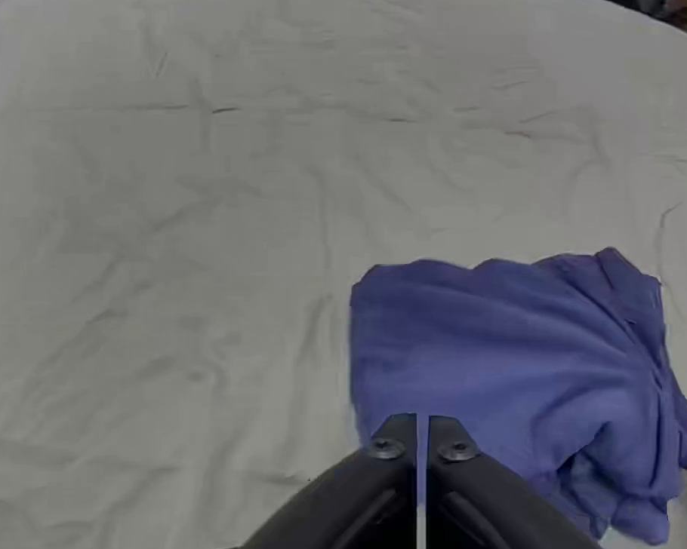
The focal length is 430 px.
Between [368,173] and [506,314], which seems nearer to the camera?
[506,314]

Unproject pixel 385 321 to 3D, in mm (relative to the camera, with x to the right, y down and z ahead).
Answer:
(25, 28, 256)

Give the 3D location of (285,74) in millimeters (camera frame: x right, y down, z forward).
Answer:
(-73, -224, 453)

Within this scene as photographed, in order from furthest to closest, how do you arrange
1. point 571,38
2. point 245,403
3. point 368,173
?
point 571,38
point 368,173
point 245,403

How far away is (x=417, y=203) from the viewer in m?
0.362

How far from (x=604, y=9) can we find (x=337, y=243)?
1030mm

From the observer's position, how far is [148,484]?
229 mm

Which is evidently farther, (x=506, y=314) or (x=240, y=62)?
(x=240, y=62)

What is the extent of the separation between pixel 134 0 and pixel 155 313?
565 millimetres

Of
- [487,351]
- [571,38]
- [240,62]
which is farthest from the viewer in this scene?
[571,38]

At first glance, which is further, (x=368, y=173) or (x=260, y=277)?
(x=368, y=173)

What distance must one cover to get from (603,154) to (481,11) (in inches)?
15.21

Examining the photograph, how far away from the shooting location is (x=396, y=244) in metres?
0.336

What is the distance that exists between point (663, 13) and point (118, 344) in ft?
6.206

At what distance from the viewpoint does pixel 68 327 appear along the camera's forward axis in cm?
27.6

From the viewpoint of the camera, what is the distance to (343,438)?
254mm

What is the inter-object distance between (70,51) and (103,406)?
48.0 centimetres

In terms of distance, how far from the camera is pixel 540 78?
51.4cm

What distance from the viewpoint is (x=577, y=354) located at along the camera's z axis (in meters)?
0.230

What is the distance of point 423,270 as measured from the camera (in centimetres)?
27.2

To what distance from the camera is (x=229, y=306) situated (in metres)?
0.298

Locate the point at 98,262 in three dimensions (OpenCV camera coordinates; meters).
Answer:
(-0.192, -0.005, 0.306)

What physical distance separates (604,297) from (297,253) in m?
0.231
